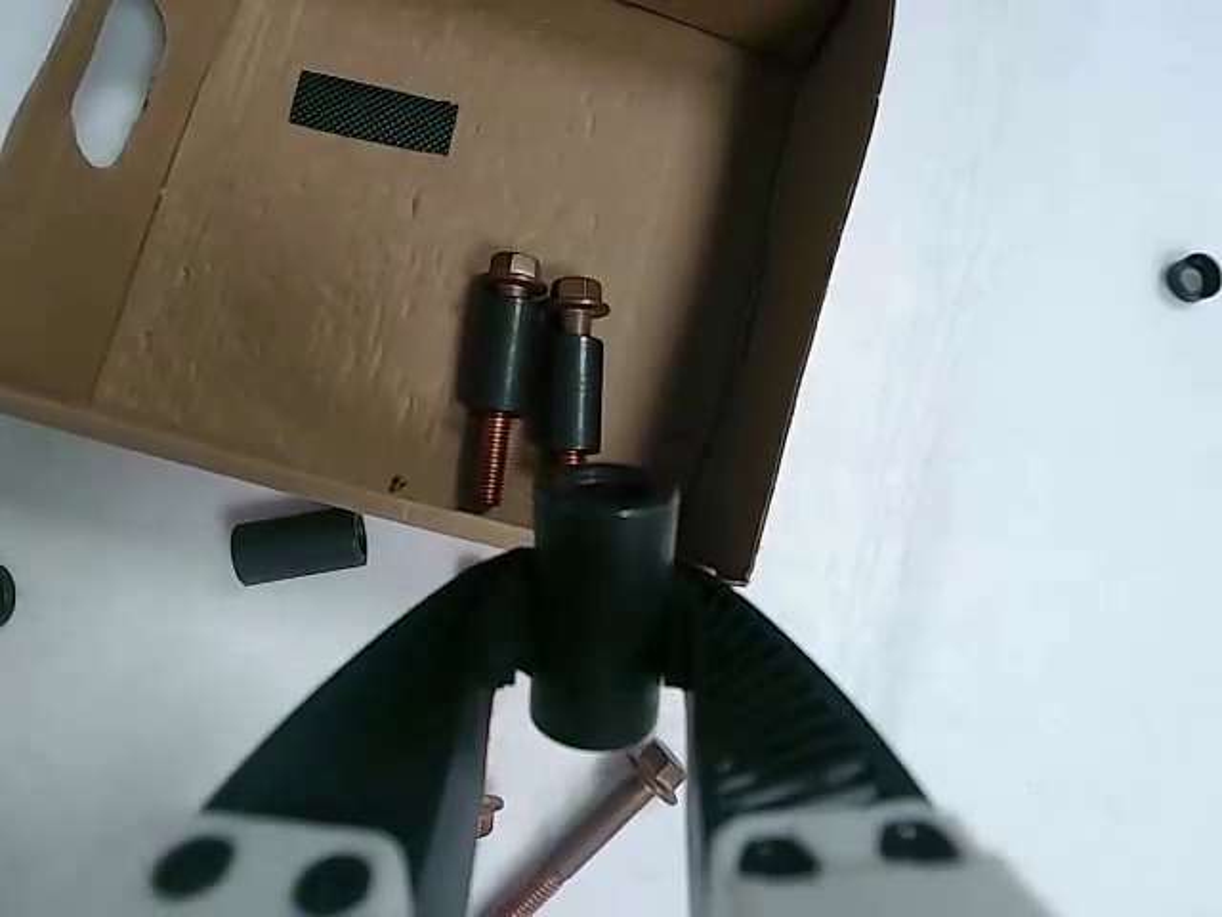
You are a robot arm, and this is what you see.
the loose sleeve seen at (296,551) width, estimated: 1.7 centimetres
depth order the black sleeve seen at (602,554) vs the cardboard box seen at (268,289) - farther: The cardboard box
true length of the loose sleeve seen at (296,551): 3.6 centimetres
camera depth of the loose sleeve seen at (296,551): 23.7 centimetres
